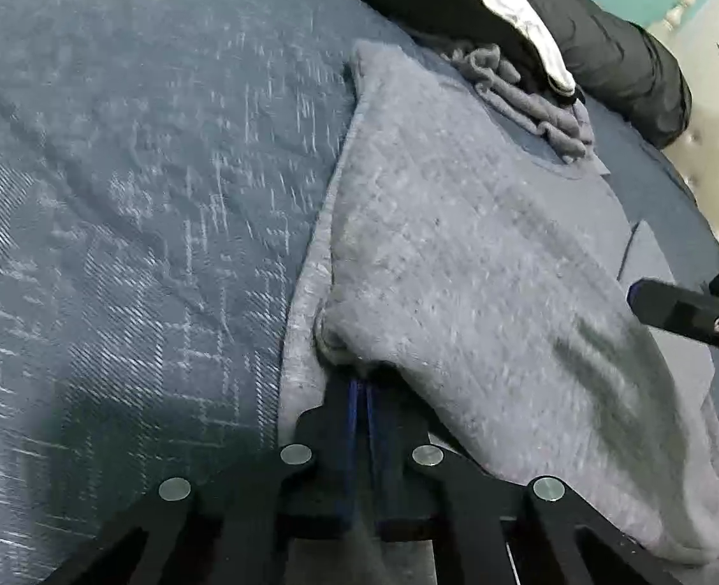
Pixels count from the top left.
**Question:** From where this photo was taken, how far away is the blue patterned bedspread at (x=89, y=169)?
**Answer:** The blue patterned bedspread at (x=89, y=169) has a depth from the camera of 120 millimeters.

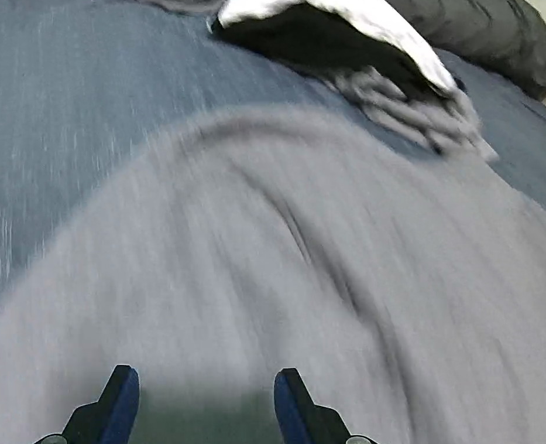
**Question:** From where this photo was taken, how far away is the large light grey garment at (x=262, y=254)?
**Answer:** The large light grey garment at (x=262, y=254) has a depth from the camera of 206 millimeters.

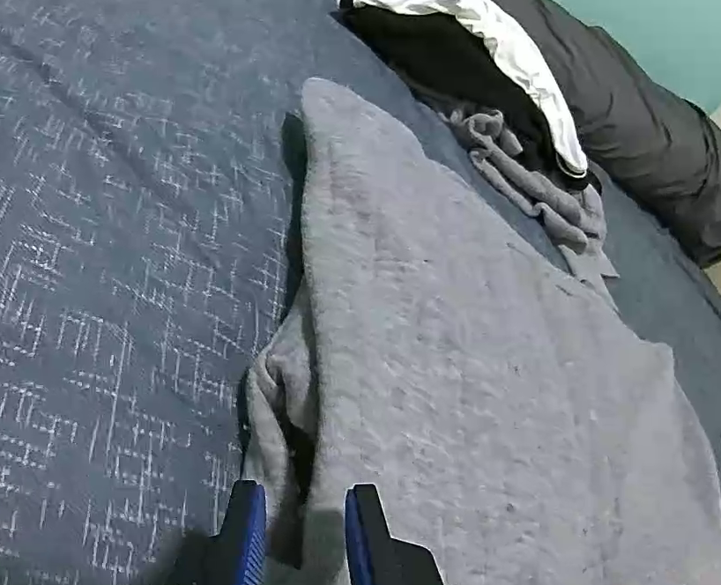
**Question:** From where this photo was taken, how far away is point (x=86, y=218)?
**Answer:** Point (x=86, y=218) has a depth from the camera of 178 millimeters.

